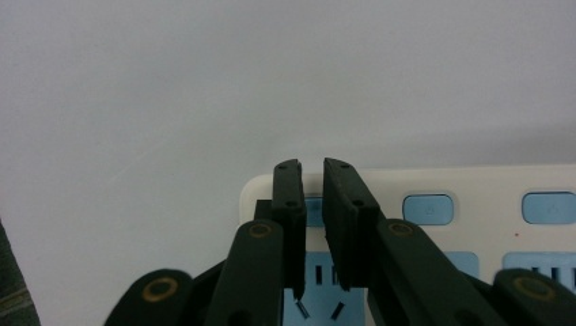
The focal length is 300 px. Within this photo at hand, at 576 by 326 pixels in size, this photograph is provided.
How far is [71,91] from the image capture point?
0.547ft

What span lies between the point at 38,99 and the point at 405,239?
0.680ft

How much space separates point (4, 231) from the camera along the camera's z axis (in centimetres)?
17.2

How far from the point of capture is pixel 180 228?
157 mm

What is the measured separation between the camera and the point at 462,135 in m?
0.137

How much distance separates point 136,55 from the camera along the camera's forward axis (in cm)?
16.1

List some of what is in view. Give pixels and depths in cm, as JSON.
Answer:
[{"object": "white power strip", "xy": [435, 224], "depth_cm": 11.1}]

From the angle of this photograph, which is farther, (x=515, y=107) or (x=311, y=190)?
(x=515, y=107)

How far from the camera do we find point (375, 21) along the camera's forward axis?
14.3 cm

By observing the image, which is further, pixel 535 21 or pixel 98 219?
pixel 98 219

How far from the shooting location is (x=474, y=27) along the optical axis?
13.7 centimetres

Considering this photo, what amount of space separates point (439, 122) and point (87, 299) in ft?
0.687

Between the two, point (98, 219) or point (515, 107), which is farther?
point (98, 219)

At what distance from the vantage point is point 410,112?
5.54 inches

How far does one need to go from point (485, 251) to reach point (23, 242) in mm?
236

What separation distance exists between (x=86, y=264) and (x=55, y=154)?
6.5cm

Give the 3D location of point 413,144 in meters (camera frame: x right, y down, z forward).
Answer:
(0.060, -0.009, 0.141)

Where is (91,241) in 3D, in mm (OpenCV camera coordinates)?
(-110, 44, 164)
